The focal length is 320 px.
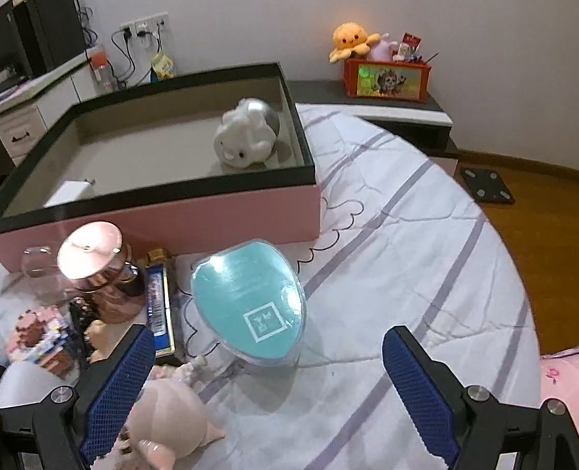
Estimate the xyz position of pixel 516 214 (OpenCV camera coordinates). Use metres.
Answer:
(1.087, -0.106, 1.229)

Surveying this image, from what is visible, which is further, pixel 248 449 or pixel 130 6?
pixel 130 6

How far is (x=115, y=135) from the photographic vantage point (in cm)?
34.5

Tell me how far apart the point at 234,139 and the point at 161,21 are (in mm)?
1272

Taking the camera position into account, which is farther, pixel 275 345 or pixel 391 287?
pixel 391 287

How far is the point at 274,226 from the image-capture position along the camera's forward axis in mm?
202

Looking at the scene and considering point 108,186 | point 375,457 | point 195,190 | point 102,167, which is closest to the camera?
point 375,457

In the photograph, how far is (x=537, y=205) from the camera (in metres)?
1.28

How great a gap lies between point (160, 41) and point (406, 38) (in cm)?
105.4

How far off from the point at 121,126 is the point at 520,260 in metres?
1.38

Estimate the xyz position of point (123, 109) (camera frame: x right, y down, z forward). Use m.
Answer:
(-0.206, -0.161, 0.339)

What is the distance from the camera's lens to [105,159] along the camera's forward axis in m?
0.31

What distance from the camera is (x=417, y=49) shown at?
109.7 centimetres

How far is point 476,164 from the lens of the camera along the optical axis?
1478mm

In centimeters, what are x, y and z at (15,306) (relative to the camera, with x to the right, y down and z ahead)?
(-21.7, 5.6, 17.7)

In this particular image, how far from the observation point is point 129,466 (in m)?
0.10

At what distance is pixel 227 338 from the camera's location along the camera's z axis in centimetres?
13.6

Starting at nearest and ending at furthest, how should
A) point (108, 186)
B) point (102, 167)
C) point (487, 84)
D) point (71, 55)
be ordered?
point (108, 186) → point (102, 167) → point (71, 55) → point (487, 84)

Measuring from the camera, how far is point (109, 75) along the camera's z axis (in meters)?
1.13

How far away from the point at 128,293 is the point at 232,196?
87 mm

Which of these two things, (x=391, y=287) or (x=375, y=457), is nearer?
(x=375, y=457)

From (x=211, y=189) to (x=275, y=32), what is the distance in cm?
125.2

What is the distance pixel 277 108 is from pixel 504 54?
56.60 inches
